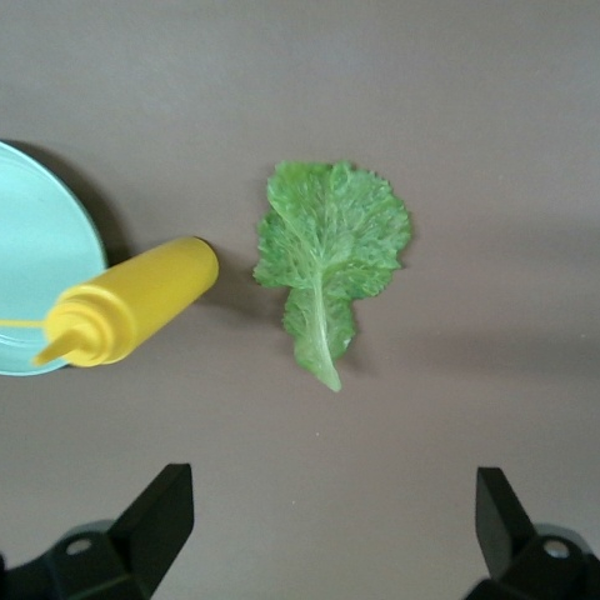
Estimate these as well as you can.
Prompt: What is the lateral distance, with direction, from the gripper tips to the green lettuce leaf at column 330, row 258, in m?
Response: Left: 0.017 m

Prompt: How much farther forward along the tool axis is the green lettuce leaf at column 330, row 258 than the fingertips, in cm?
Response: About 21.1 cm

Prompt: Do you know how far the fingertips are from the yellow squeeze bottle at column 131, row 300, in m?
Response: About 0.177 m

